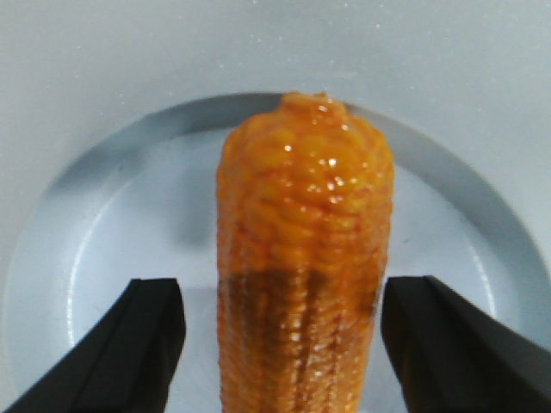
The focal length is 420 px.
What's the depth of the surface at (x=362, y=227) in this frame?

Approx. 10.1 cm.

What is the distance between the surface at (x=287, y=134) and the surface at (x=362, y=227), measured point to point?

Approx. 2.8 cm.

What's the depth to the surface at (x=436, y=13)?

Approx. 12.8 cm.

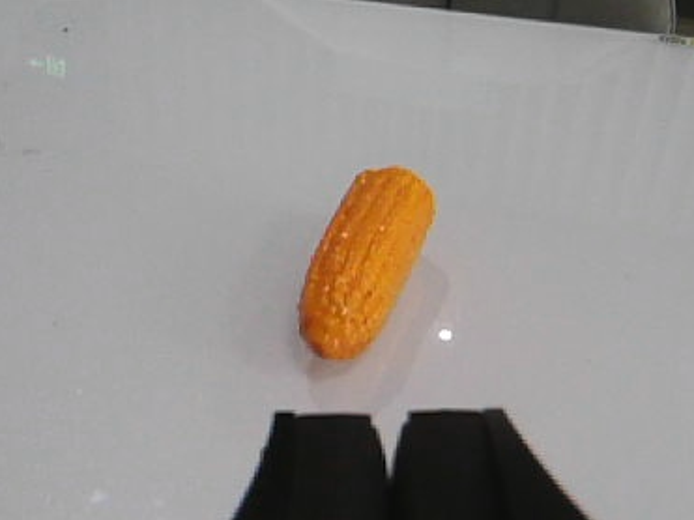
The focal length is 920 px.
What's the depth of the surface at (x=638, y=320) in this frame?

Approx. 44.9 cm.

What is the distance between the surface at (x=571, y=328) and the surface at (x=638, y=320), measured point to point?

Approx. 3.7 cm.

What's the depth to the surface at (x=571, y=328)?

Approx. 43.9 cm.

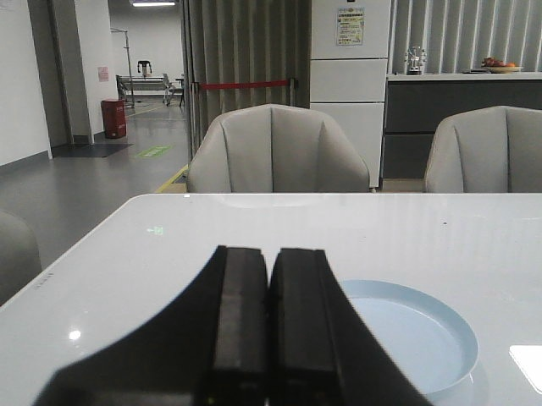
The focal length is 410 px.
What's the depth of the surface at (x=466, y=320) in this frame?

Approx. 43.9 cm.

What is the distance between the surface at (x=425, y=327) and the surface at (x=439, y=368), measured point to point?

Approx. 6.4 cm.

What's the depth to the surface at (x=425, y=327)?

Approx. 45.0 cm.

